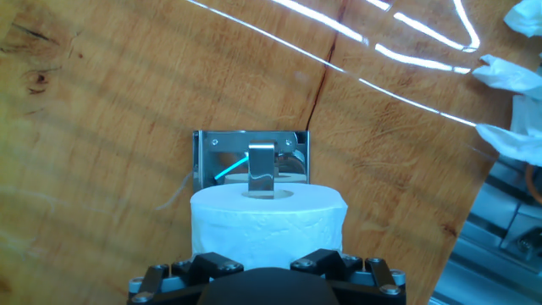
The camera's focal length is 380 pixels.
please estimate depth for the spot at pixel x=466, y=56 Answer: About 347 mm.
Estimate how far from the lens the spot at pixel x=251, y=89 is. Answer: About 339 mm.
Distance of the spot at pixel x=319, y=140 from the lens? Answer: I'd say 343 mm.
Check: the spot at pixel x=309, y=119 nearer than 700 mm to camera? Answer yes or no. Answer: yes
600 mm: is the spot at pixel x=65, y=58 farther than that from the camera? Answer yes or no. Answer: no
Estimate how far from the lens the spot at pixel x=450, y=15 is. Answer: The spot at pixel x=450, y=15 sits about 345 mm away.
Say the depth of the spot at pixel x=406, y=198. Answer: About 348 mm.
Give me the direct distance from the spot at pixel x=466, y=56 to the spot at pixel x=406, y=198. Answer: Best guess: 139 mm.
